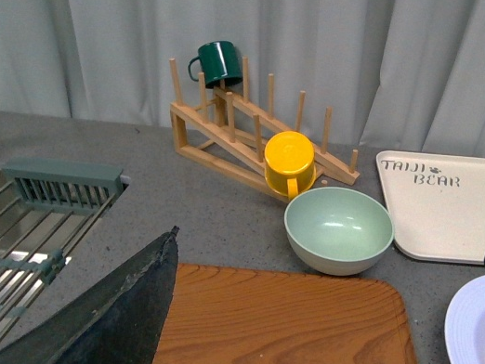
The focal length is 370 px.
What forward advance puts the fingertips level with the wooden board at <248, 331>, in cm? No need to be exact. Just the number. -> 17
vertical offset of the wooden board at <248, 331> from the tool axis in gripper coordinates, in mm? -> down: 263
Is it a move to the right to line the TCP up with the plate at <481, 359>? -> Yes.
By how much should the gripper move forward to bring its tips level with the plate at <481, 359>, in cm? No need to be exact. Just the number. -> 14
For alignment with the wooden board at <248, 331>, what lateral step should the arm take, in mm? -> left: 57
